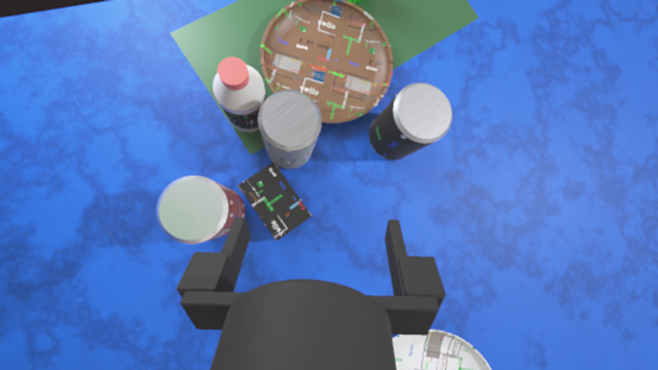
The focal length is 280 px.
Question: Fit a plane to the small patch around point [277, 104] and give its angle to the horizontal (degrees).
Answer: 0°

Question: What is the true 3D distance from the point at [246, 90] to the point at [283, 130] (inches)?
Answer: 2.6 in

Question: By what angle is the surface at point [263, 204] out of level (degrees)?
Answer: 0°

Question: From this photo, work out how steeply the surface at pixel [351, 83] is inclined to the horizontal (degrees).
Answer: 0°

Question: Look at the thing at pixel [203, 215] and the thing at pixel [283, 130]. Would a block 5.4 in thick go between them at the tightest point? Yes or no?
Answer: no

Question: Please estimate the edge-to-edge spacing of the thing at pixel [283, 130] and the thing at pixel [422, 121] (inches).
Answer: 3.4 in

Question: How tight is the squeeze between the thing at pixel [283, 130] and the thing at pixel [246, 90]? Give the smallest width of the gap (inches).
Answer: 0.6 in

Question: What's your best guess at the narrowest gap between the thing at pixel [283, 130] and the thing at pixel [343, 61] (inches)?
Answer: 0.4 in

